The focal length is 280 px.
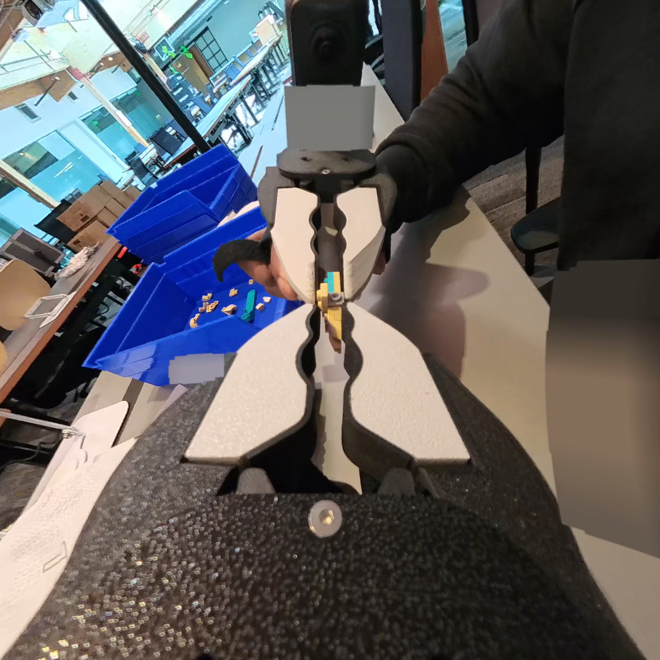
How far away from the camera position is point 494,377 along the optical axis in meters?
0.22

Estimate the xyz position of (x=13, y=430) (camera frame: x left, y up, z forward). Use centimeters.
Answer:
(227.8, -72.1, 199.2)

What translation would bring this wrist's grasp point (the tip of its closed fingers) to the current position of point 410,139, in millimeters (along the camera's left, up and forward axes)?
(-90, 200, 164)

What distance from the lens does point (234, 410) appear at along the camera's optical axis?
0.241 feet

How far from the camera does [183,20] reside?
4465mm

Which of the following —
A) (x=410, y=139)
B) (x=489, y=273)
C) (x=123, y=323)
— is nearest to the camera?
(x=489, y=273)

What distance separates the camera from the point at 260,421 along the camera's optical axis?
7.1 cm

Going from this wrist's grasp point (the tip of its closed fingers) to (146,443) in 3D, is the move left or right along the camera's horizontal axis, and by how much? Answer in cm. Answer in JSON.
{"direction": "left", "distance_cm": 4.3}

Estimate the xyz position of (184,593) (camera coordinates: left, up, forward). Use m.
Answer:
(0.021, -0.039, 0.041)

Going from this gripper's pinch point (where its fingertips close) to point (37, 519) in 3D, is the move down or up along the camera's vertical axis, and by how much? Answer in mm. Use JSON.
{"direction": "down", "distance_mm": 229}

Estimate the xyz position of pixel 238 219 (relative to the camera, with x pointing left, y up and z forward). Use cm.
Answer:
(13.5, 16.4, 40.9)

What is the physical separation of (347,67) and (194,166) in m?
0.69

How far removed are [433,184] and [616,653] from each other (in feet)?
1.19

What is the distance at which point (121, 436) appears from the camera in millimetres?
421

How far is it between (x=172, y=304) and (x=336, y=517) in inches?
21.58

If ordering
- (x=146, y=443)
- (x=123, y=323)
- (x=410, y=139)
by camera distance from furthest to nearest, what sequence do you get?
(x=123, y=323)
(x=410, y=139)
(x=146, y=443)

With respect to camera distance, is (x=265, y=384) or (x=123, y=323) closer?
(x=265, y=384)

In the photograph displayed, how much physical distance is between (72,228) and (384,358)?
3025mm

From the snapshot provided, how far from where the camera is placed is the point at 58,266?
2346 mm

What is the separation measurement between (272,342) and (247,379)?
20mm

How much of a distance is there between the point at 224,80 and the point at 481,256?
21.894ft

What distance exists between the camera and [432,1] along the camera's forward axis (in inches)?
42.08

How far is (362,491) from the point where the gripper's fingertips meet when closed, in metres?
0.16

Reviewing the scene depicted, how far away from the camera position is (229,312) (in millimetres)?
458

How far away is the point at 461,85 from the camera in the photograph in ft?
0.99

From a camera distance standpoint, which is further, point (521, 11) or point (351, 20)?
point (521, 11)

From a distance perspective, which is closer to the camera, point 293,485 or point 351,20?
point 351,20
